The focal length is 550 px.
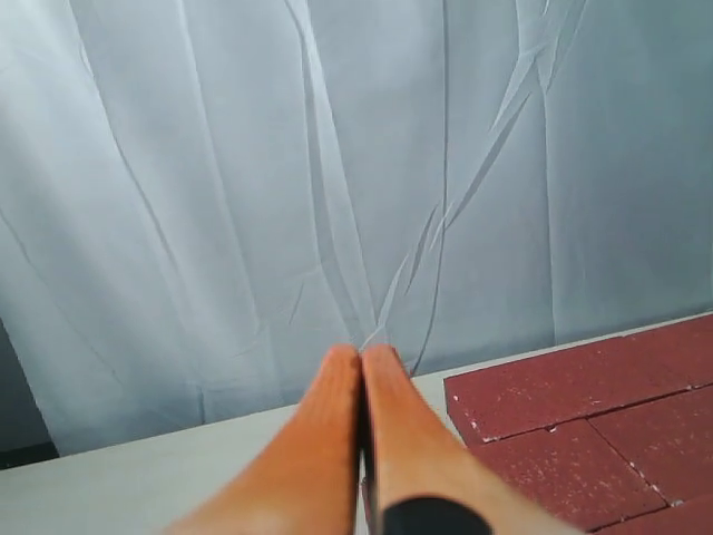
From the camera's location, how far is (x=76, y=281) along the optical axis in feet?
2.214

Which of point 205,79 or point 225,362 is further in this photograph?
point 225,362

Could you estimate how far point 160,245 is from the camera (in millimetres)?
675

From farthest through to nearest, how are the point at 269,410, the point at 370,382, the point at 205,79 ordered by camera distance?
the point at 269,410 > the point at 205,79 > the point at 370,382

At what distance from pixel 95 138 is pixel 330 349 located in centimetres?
39.5

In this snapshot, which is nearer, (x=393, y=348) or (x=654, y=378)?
(x=654, y=378)

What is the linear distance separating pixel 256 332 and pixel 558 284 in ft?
1.417

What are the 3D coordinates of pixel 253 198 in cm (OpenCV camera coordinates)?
(-12.4, -5.4, 67.4)

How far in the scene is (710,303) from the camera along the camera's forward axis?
2.779 ft

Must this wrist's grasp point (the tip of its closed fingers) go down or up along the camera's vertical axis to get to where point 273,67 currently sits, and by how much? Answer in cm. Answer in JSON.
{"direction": "up", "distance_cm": 23.2}

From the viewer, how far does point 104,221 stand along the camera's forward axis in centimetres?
65.6

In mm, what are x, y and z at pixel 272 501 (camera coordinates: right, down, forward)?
(-10, 30, 64)

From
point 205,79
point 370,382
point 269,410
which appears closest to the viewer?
point 370,382

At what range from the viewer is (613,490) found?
48.9cm

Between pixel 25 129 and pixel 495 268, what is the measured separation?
1.973ft

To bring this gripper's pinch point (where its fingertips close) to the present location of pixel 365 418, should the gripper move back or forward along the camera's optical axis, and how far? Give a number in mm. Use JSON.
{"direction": "back", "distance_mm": 23}

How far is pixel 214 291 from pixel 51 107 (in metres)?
0.278

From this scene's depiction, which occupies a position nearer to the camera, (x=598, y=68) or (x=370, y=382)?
(x=370, y=382)

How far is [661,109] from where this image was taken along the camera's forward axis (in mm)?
726

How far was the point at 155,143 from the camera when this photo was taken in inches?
24.98

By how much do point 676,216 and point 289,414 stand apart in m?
0.605

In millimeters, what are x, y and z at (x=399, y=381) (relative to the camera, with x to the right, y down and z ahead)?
(8, 25, 97)

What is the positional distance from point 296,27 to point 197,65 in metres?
0.118

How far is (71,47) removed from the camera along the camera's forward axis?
590 mm

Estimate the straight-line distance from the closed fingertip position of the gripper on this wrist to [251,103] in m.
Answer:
0.566

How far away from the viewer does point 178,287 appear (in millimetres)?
697

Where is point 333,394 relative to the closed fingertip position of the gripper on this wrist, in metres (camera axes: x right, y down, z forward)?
(-0.005, -0.006, -0.027)
